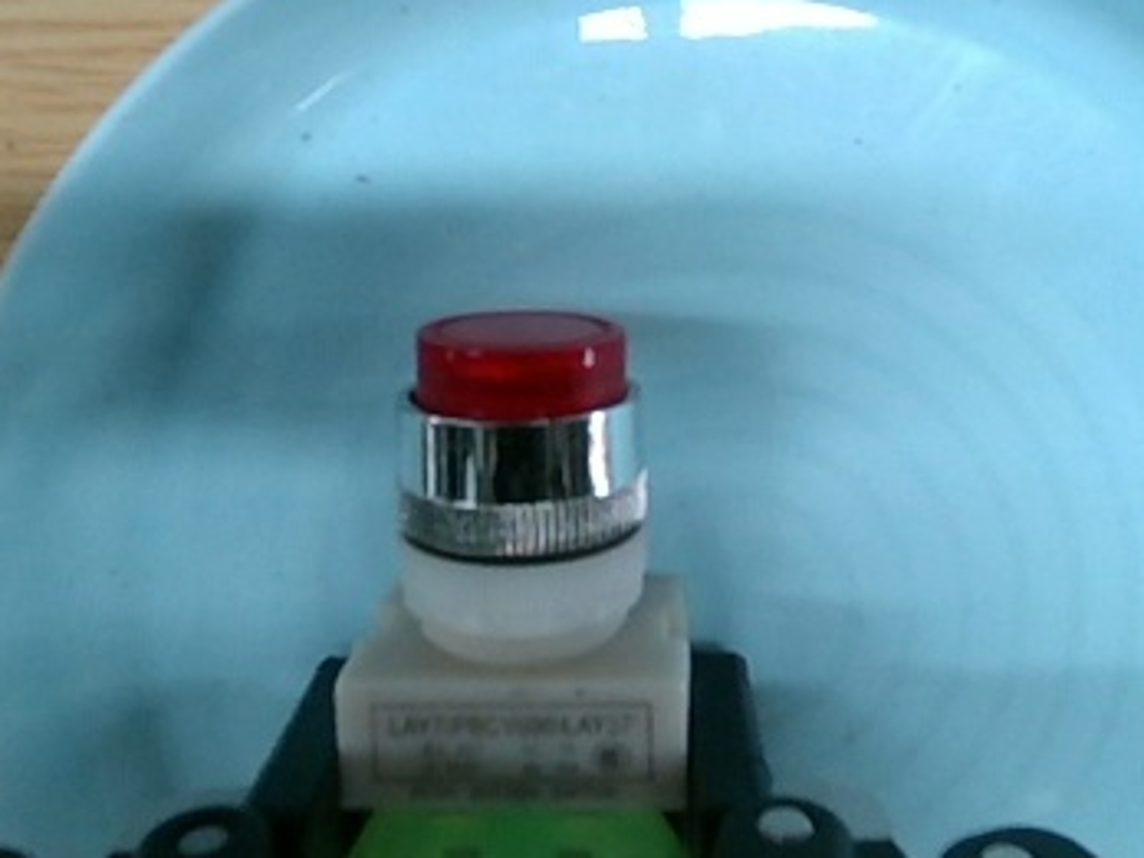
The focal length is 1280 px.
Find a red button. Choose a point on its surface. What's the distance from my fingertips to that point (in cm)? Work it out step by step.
Where the fingertips would meet: at (532, 729), depth ≈ 16.4 cm
Red button: at (504, 366), depth ≈ 13.3 cm
Forward = object depth − fingertip depth = 13.3 − 16.4 = -3.1 cm
Right of the fingertips ≈ -0.1 cm
Down from the fingertips ≈ -5.0 cm
Straight-line distance = √(forward² + right² + down²) = √((-3.1)² + (-0.1)² + (-5.0)²) = 5.9 cm
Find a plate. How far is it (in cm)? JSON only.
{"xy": [1109, 488], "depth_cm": 16.1}
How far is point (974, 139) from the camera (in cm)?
15.5
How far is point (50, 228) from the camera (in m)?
0.145
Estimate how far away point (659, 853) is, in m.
0.133
